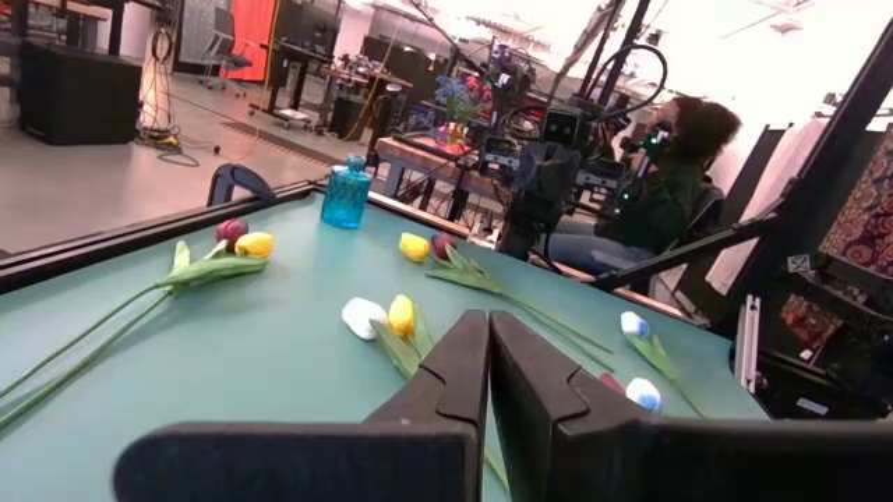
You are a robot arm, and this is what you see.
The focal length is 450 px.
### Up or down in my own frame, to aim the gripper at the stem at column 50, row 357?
In the gripper's frame, the vertical direction toward the stem at column 50, row 357 is down.

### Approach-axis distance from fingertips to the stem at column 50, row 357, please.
Still 15.1 centimetres.

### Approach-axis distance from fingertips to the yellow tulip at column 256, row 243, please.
Still 36.0 centimetres.

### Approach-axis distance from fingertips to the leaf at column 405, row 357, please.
Still 25.4 centimetres.

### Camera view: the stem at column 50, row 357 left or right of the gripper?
Should be left.

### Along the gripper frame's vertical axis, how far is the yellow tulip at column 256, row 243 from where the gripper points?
The up/down offset of the yellow tulip at column 256, row 243 from the tool axis, in the gripper's frame, is 9.8 centimetres down.

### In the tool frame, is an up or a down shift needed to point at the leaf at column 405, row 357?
To aim directly at the leaf at column 405, row 357, the end effector must shift, in its own frame, down.

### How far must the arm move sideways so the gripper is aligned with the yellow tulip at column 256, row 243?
21.8 centimetres left to line up with the yellow tulip at column 256, row 243.

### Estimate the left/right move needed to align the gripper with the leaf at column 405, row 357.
5.1 centimetres left, roughly.

